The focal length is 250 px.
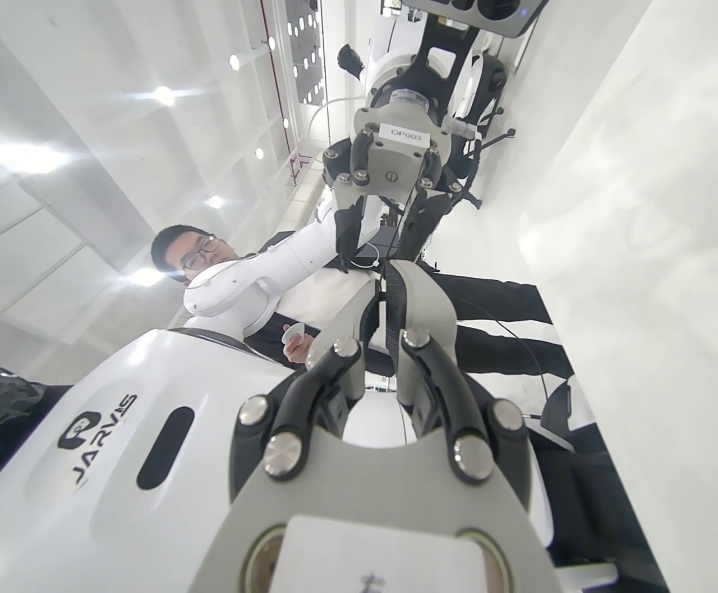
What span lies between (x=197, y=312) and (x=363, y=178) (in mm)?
407

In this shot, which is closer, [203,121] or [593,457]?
[593,457]

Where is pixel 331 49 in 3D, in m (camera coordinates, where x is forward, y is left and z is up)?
(5.162, 1.011, 4.711)

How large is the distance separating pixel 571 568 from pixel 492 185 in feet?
7.82

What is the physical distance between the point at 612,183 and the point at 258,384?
20.50 inches

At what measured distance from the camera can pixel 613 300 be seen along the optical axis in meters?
0.30

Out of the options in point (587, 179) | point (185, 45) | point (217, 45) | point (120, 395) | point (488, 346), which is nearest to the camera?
point (120, 395)

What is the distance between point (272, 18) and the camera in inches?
188.93

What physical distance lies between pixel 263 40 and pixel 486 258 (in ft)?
20.27

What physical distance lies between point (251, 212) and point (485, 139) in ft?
15.38

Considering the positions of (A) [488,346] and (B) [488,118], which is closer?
(A) [488,346]

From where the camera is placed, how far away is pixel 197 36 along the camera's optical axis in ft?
12.46

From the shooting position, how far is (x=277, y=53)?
16.652 ft

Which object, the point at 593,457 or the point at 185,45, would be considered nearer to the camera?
the point at 593,457

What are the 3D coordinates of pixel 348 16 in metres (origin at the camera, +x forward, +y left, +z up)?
(4.837, 0.632, 5.052)

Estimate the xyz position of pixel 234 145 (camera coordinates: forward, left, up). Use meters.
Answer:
(4.724, 2.777, 2.491)

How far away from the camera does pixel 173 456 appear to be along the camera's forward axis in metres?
0.25

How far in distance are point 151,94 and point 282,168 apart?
2.63 meters

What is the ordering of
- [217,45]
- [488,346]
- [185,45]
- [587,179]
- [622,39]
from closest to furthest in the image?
[587,179], [488,346], [622,39], [185,45], [217,45]

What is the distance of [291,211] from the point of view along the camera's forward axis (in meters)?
5.79

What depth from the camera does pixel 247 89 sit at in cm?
479.6

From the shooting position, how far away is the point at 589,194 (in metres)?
0.35

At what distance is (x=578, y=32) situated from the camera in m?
1.42
